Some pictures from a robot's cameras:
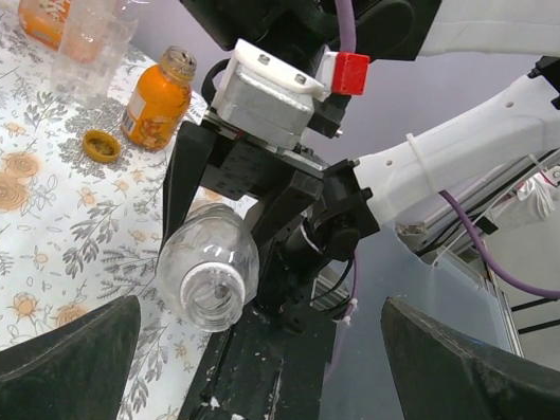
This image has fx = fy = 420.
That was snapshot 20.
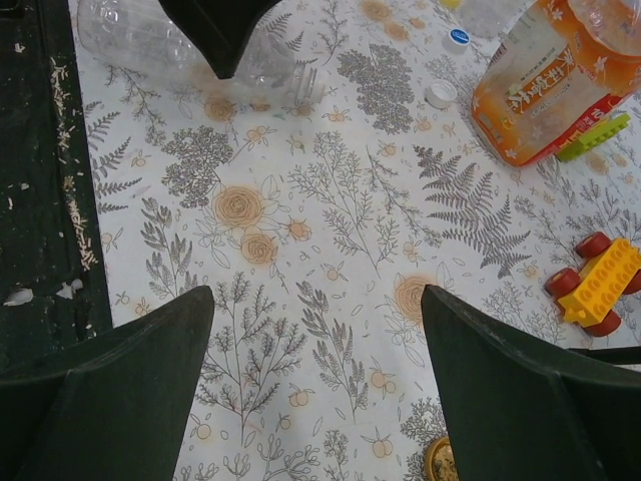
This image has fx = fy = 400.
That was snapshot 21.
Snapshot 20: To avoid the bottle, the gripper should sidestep right.
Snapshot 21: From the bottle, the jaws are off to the right as seen in the photo.
